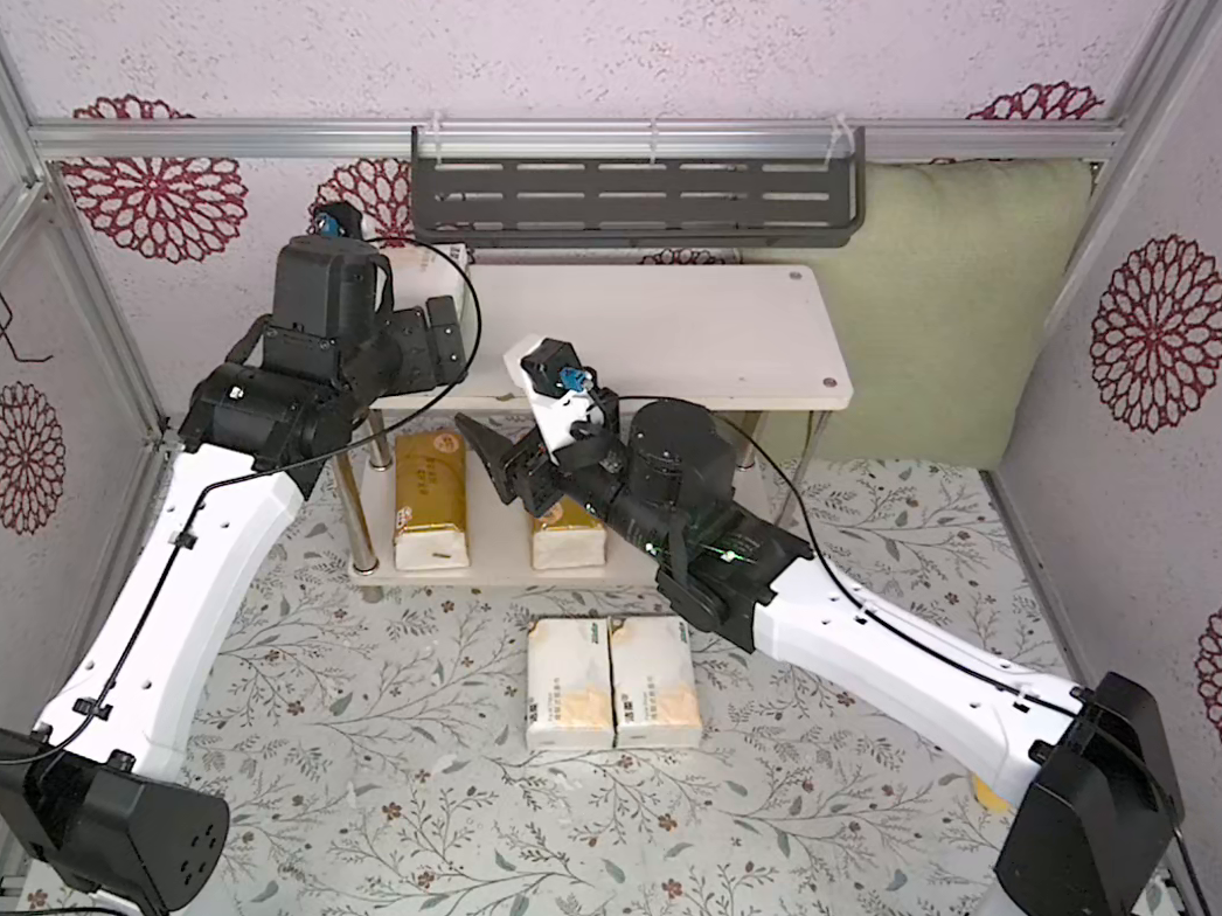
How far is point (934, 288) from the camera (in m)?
0.990
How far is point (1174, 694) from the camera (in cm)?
90.9
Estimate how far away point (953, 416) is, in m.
1.092
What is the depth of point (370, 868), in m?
0.851
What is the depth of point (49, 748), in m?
0.435
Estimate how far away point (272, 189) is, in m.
1.014
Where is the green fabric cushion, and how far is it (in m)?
(932, 311), 1.001 m
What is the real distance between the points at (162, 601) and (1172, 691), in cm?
98.7
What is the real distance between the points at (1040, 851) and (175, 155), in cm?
102.3
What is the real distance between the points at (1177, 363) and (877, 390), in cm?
29.6
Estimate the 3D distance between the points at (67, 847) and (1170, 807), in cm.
61.3
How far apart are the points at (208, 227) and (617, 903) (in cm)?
88.6
